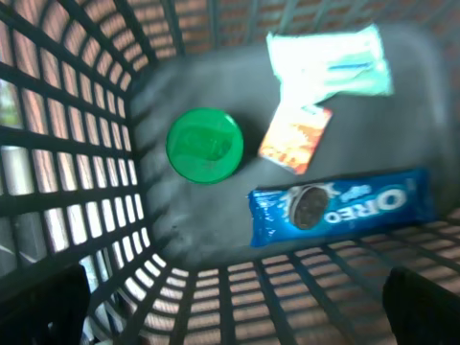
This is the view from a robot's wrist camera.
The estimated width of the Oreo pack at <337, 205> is 6.6 cm.
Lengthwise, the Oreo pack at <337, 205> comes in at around 19.7 cm.
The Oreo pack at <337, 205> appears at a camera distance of 33.2 cm.
